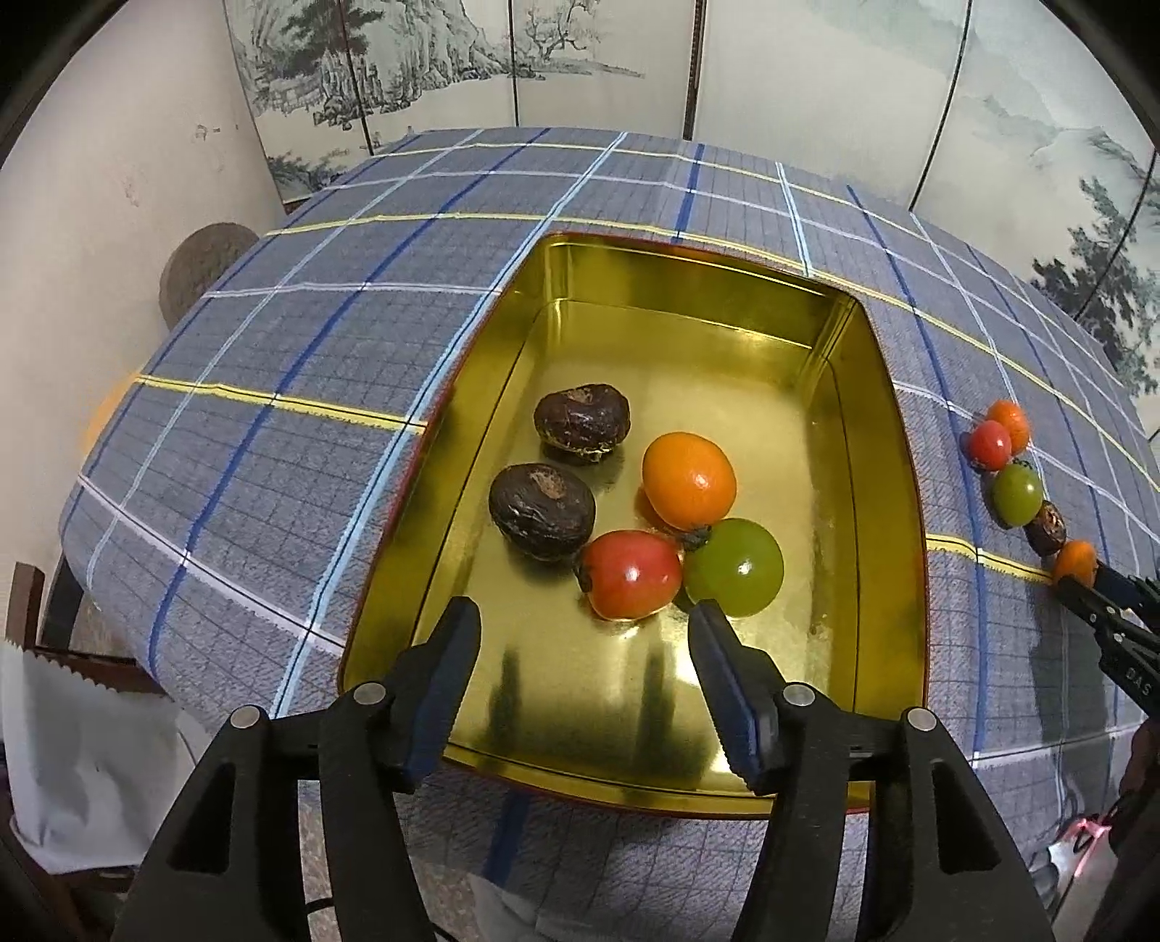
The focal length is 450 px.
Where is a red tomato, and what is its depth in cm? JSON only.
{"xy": [630, 570], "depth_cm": 14.2}
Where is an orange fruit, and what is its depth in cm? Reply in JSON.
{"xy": [690, 482], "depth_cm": 15.6}
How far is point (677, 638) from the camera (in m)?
0.157
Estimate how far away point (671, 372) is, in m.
0.220
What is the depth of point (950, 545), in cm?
17.1
